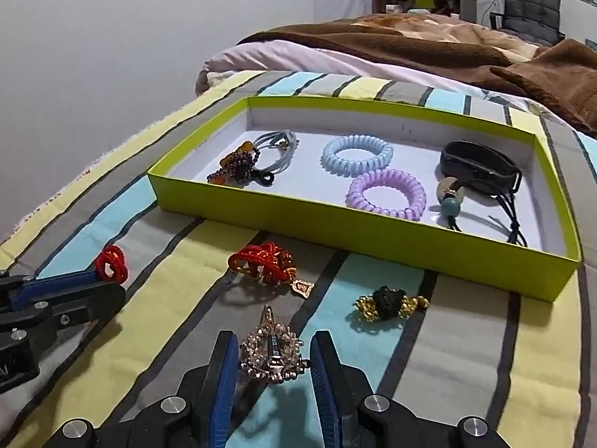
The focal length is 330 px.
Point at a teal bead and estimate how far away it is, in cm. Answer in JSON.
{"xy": [453, 205], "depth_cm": 17.7}
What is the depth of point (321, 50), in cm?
60.9
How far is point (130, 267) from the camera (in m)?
0.203
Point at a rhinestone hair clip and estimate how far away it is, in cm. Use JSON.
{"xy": [272, 352], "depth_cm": 13.1}
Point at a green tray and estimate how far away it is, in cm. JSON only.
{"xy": [359, 227], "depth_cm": 16.4}
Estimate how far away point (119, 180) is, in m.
0.290
